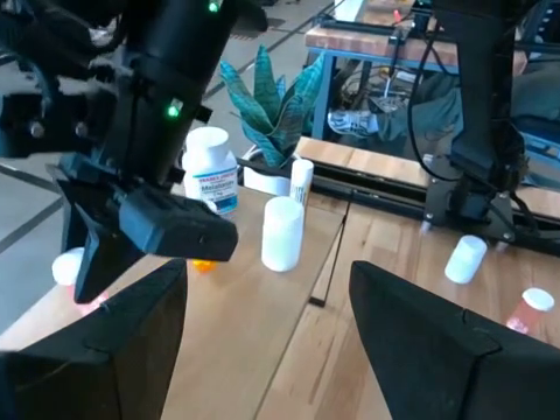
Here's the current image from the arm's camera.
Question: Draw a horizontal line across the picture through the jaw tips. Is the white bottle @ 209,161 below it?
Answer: Nope.

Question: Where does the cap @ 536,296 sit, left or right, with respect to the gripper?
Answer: right

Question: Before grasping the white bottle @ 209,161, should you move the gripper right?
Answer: Nope.

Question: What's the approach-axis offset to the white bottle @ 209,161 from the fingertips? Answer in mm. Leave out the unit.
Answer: 251

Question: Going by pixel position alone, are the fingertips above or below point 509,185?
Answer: Below.

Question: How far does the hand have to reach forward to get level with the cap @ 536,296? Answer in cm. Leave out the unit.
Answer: 26.6

